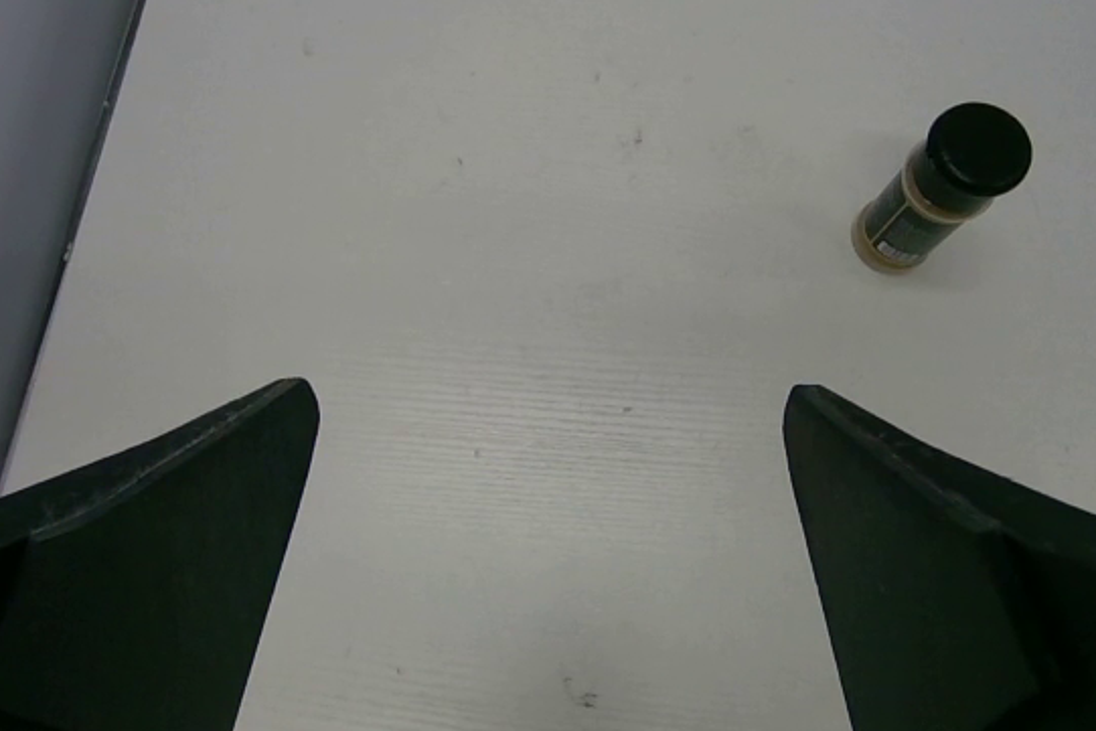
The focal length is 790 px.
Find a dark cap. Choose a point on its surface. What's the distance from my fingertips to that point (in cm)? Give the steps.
Where the fingertips would meet: pixel (549, 399), depth: about 14.9 cm
Dark cap: pixel (977, 148), depth: about 30.6 cm
Ahead = object depth - fingertip depth = 30.6 - 14.9 = 15.7 cm
Right of the fingertips: about 16.1 cm
Down from the fingertips: about -8.0 cm
Straight-line distance = sqrt(ahead^2 + right^2 + down^2) = sqrt(15.7^2 + 16.1^2 + (-8.0)^2) = 23.9 cm
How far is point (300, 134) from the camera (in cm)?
42.4
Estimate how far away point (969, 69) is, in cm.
43.5
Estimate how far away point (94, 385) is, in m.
0.387
